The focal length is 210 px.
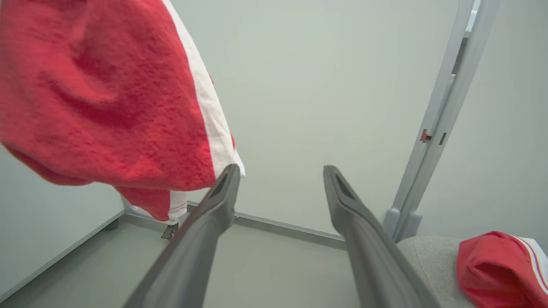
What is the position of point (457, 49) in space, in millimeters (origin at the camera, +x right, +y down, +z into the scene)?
(463, -261, 508)

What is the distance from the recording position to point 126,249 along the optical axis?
2.359 ft

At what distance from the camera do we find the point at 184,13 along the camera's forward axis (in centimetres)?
60.8

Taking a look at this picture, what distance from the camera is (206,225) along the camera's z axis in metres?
0.076

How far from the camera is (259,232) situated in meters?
0.847

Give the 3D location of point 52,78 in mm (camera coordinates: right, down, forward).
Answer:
(-120, -40, 107)

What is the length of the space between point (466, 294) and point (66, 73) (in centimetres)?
49.4

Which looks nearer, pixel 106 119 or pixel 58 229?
pixel 106 119

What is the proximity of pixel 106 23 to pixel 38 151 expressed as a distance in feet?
0.260

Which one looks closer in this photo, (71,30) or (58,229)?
(71,30)

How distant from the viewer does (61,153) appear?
0.111m

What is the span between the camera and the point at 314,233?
77.9cm

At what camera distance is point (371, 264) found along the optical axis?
0.062m

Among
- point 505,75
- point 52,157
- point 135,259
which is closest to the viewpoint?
point 52,157

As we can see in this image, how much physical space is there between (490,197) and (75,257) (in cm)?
132.5

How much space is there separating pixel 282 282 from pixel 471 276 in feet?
1.686

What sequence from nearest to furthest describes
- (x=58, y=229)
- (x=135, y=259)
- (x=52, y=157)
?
(x=52, y=157) < (x=58, y=229) < (x=135, y=259)

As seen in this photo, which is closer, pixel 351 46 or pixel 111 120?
pixel 111 120

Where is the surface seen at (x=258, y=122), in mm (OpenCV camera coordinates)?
(-48, -100, 686)

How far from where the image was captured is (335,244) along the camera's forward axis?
0.811 meters

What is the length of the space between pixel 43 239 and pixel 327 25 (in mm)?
947

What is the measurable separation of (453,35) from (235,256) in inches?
35.71

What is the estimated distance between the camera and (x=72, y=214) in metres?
0.595
